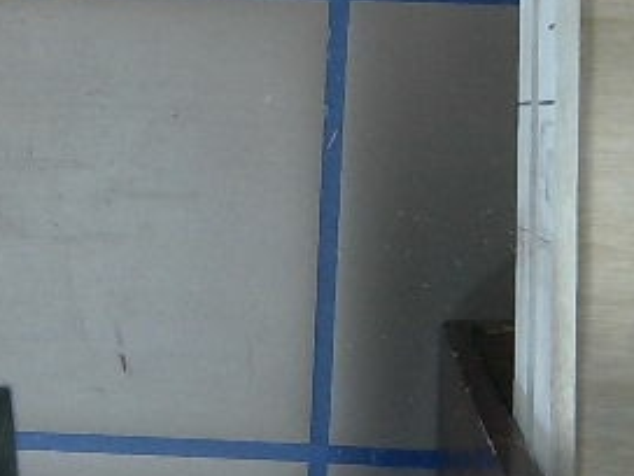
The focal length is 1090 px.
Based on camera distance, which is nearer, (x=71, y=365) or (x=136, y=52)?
(x=136, y=52)

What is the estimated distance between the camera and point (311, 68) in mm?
524

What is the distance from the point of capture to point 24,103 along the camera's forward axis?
525 millimetres

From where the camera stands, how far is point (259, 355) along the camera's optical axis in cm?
55.5

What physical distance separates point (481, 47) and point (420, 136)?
0.052 m

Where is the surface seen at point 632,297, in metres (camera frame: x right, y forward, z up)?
(0.121, 0.429, -0.022)

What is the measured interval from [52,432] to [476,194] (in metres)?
0.246

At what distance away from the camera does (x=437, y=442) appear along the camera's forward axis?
56.0 centimetres

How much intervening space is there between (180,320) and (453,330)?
0.135 m

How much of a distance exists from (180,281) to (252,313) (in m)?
0.040

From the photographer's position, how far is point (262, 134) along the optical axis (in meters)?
0.530

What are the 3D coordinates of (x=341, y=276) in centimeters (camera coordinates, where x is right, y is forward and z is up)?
(1.2, 54.6, -1.9)

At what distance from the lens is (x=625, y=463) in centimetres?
43.6

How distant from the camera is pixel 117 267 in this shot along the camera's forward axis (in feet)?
1.785

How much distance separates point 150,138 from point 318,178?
0.278ft

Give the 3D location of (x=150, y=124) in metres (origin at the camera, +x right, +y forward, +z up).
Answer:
(-0.082, 0.529, 0.055)

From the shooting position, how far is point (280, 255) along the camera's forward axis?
0.544 m

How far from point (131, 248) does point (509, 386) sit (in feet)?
0.643

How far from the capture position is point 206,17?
517 mm

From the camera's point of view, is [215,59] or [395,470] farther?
[395,470]
